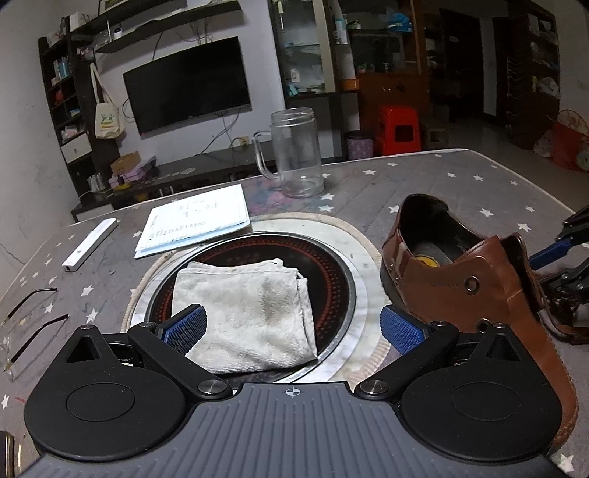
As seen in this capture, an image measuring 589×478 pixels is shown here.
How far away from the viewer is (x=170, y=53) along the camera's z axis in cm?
178.7

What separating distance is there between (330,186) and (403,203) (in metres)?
0.275

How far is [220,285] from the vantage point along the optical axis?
0.303m

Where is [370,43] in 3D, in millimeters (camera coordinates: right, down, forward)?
(734, -1879, 2032)

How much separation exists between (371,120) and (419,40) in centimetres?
103.6

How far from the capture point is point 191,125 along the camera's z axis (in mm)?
2208

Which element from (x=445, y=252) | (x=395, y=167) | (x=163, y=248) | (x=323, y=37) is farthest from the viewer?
(x=323, y=37)

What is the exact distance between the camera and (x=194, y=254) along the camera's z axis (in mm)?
390

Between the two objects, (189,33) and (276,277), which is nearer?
(276,277)

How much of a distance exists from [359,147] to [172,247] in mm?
1969

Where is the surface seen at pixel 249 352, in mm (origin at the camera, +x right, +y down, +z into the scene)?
(-39, 98, 230)

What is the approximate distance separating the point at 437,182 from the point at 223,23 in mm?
2289

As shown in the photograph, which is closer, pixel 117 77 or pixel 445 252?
pixel 445 252

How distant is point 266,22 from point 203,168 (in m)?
1.370

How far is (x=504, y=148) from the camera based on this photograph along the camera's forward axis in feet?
8.560

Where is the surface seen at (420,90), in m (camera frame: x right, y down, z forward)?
(1.239, -1.474, 2.170)

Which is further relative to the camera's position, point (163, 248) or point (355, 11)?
point (355, 11)

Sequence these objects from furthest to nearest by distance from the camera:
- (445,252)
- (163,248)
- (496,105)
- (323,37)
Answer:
1. (496,105)
2. (323,37)
3. (163,248)
4. (445,252)

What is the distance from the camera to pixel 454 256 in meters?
0.243

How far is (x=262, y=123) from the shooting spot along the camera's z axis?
229.3 centimetres

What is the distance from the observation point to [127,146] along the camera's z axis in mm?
2190

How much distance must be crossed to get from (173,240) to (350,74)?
225.2 centimetres

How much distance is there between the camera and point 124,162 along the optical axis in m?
2.060
